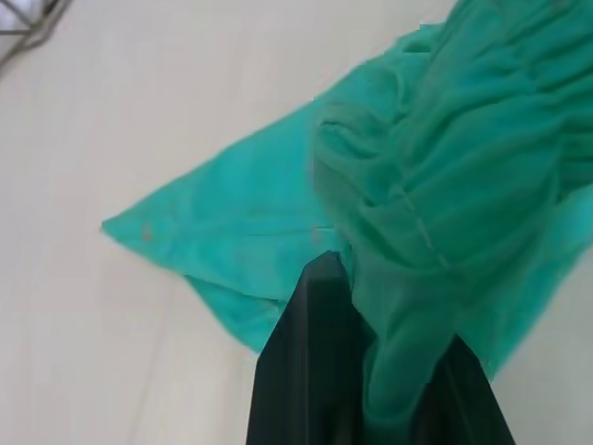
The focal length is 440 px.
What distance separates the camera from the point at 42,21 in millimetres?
396

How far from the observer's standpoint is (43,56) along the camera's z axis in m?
0.389

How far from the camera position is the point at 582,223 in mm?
136

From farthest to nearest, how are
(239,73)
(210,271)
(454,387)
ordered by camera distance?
(239,73) → (210,271) → (454,387)

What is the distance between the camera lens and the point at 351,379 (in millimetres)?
60

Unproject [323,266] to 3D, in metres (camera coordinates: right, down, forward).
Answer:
(0.005, 0.008, 0.075)

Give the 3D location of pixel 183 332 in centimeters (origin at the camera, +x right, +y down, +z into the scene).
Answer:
(-6.0, 5.9, 23.5)

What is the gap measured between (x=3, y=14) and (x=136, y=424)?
365 millimetres

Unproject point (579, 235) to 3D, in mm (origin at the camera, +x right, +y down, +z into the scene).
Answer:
(94, 4, 139)

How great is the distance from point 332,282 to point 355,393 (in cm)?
1.8

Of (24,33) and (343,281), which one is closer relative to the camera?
(343,281)

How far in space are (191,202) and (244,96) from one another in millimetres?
79

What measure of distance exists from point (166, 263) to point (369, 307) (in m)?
0.188

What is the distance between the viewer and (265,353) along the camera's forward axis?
0.213 ft

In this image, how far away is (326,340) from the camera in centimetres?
6.2

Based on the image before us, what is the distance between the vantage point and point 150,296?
0.825 ft

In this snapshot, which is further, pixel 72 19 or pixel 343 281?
pixel 72 19

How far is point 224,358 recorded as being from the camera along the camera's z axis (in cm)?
22.0

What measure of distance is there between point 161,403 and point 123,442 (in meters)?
0.032

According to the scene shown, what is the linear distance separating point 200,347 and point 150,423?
48mm

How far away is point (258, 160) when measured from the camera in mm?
219

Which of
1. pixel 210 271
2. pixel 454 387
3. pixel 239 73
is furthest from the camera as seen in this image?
pixel 239 73

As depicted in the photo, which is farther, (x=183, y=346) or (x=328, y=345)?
(x=183, y=346)
